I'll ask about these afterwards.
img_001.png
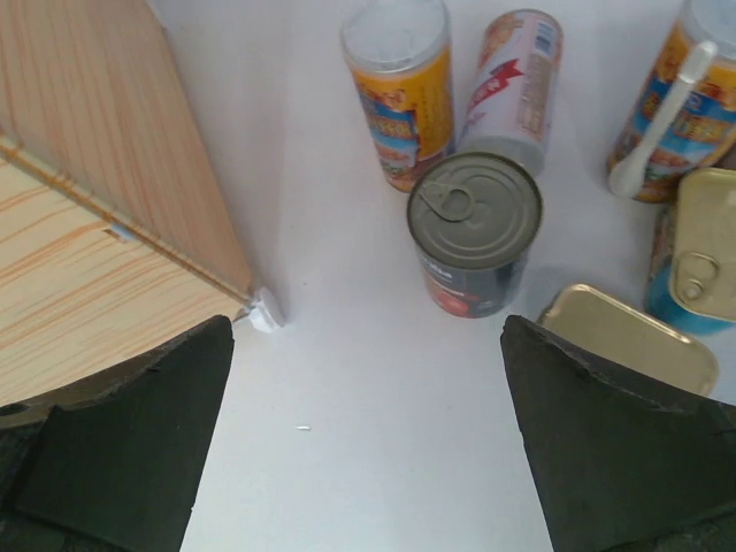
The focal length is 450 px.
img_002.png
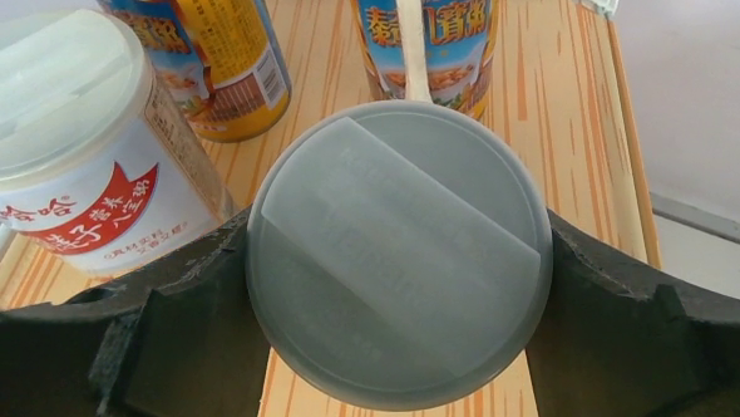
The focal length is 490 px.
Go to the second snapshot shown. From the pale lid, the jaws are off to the right as seen in the photo.
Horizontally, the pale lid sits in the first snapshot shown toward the right.
